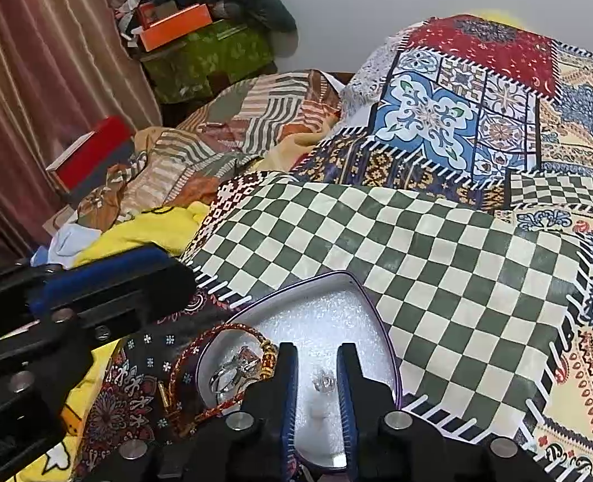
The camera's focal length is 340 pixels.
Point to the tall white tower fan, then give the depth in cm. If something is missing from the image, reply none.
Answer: none
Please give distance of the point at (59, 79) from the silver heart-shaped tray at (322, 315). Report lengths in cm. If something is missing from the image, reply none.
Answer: 168.6 centimetres
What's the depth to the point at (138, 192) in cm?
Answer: 66.3 centimetres
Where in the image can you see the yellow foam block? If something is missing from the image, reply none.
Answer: none
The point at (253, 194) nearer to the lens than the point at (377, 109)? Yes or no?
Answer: yes
